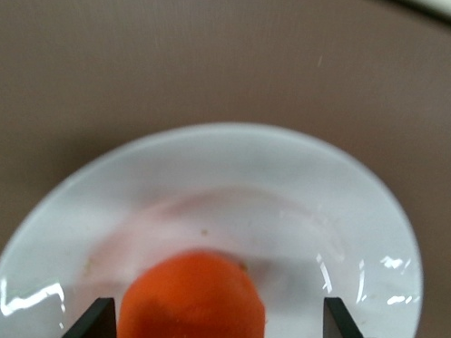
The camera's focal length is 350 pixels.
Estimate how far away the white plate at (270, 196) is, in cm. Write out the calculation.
Real size ≈ 23.2 cm
Opposite edges: (9, 242), (420, 263)
Apparent size = √((420 − 9)² + (263 − 242)²) = 412 px
Distance = focal length × real size ÷ apparent size = 350 × 23.2 ÷ 412 = 19.7 cm
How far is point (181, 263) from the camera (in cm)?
18.0
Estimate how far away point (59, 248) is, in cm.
16.8
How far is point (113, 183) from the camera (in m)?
0.16
